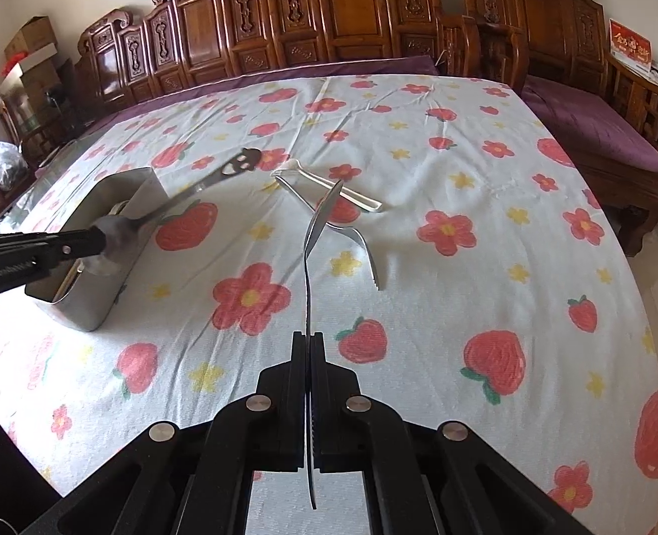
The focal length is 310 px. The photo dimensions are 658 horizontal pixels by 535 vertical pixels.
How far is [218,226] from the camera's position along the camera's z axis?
30.9 cm

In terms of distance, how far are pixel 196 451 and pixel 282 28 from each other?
1415mm

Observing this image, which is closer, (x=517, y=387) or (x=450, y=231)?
(x=517, y=387)

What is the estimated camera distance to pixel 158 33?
1.043 meters

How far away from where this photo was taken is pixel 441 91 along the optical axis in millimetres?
480

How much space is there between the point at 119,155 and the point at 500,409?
2.453 ft

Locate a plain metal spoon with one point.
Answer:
[317,222]

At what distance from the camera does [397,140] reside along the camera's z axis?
37.3 centimetres

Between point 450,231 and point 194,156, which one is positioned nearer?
point 450,231

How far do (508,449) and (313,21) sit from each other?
139.1cm

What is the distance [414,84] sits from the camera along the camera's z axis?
51.1cm

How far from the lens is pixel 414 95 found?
0.472m

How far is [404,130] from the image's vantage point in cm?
38.9

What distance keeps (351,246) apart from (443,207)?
0.335 ft

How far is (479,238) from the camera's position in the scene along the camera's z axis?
25.4cm

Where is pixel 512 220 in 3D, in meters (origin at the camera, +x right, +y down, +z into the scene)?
(0.181, -0.045, 0.263)

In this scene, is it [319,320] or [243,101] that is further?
[243,101]

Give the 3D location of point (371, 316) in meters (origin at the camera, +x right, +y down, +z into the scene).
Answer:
(0.031, 0.035, 0.223)
